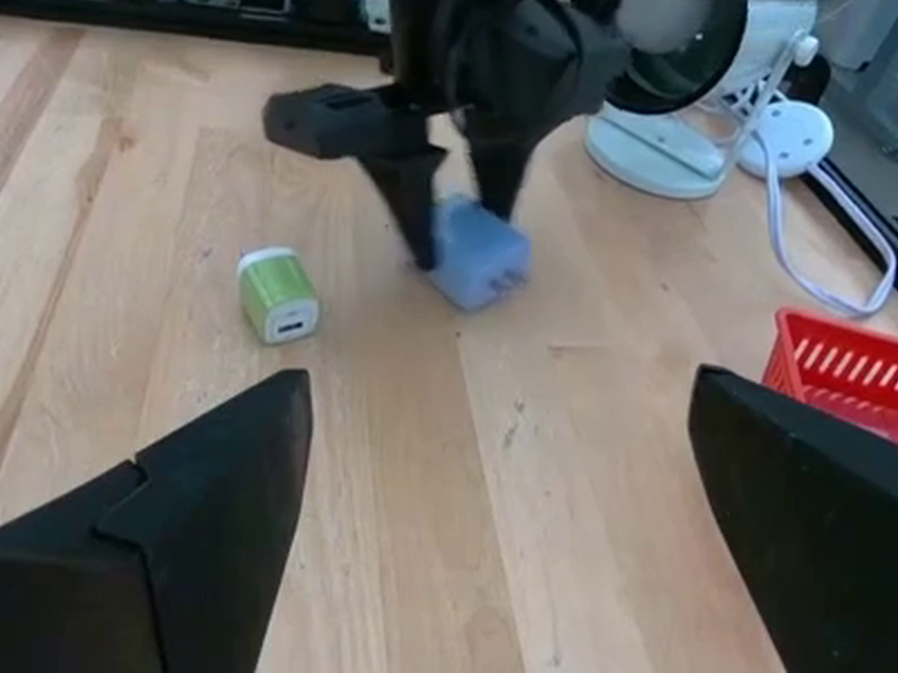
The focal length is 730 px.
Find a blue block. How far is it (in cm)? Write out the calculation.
Position in the image: (481, 270)
Edges: (475, 307), (485, 211)
Size in pixels = sqrt((485 - 475)^2 + (307 - 211)^2) = 97 px
Real size: about 5.0 cm
Distance from the camera = focal length * real size / size in pixels = 730 * 5.0 / 97 = 37.6 cm
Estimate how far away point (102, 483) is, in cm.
6.8
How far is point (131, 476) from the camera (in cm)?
7.0
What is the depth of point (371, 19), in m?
0.553
